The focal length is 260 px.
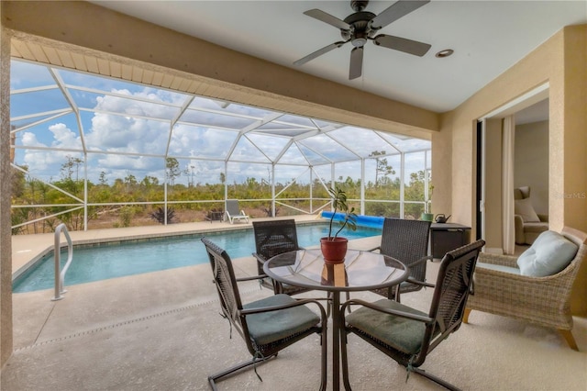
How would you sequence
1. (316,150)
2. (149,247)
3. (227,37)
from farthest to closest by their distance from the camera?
(316,150) > (149,247) > (227,37)

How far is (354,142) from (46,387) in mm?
8677

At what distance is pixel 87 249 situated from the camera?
20.1 ft

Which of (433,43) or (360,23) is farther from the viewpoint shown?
(433,43)

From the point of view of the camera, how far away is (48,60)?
8.09ft

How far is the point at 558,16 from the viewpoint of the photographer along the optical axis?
7.56 feet

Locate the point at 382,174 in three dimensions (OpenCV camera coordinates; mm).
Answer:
(3288, -759, 9422)

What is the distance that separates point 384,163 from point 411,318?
8678mm

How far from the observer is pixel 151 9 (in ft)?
7.21

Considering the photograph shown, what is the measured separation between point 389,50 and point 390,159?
22.4 feet

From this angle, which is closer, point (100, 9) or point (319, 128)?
point (100, 9)

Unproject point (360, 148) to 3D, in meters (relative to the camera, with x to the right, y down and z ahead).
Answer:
(2.44, -1.71, 9.28)

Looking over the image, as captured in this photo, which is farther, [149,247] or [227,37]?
[149,247]

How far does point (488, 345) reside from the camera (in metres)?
2.03

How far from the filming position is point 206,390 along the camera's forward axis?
1588mm

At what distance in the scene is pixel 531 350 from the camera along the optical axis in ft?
6.45

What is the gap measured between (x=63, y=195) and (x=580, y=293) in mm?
10574

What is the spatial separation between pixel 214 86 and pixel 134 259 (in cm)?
454

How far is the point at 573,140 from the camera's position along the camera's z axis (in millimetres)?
2453

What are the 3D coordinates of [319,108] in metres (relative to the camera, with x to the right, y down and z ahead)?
(0.38, -1.28, 3.77)

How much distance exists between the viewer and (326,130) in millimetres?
7633

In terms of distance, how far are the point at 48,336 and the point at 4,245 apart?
2.87 ft

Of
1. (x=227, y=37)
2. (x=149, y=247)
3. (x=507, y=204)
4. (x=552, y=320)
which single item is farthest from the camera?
(x=149, y=247)
